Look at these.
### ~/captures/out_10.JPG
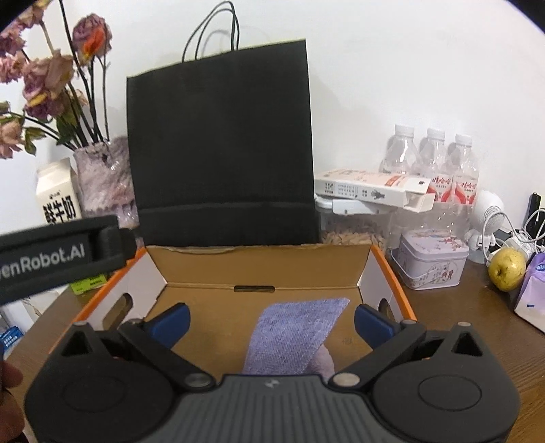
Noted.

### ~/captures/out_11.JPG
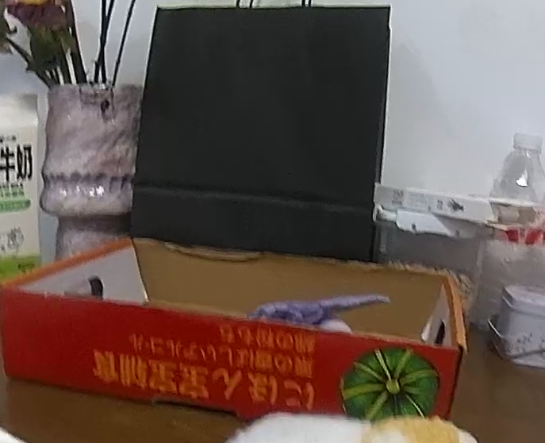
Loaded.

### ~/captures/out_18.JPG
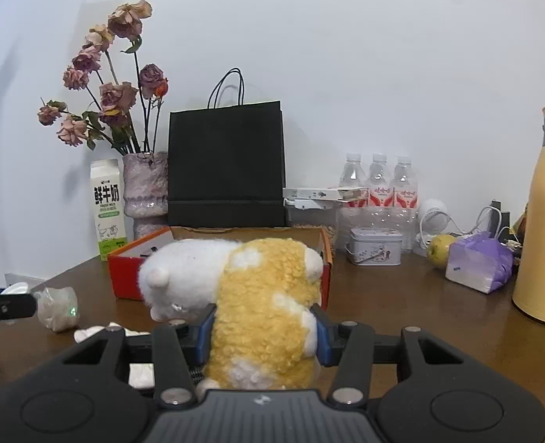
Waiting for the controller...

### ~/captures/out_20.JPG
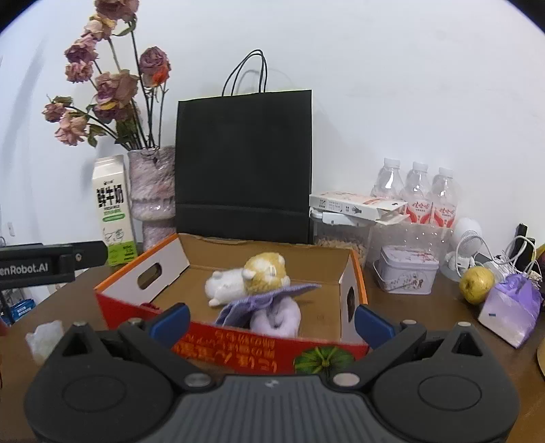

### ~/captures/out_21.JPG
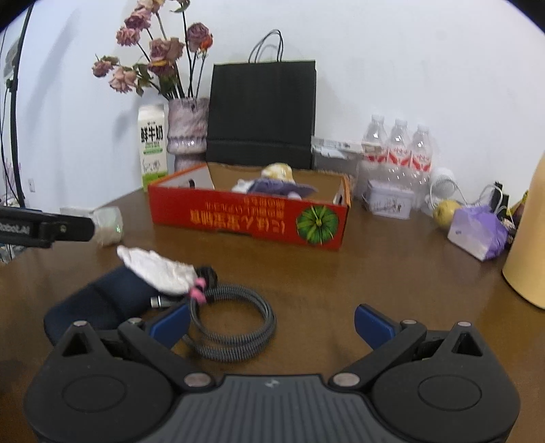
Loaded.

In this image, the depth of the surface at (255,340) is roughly 191 mm.
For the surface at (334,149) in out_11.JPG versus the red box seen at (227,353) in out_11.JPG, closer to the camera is the red box seen at (227,353) in out_11.JPG.
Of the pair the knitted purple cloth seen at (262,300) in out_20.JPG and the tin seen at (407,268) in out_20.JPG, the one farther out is the tin.
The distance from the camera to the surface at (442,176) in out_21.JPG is 501 mm.
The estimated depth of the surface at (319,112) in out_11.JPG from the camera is 559 mm.
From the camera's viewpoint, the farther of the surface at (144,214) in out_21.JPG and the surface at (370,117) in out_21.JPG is the surface at (370,117) in out_21.JPG.
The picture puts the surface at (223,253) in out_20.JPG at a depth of 452 mm.
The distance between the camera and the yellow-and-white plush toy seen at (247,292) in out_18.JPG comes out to 127 mm.
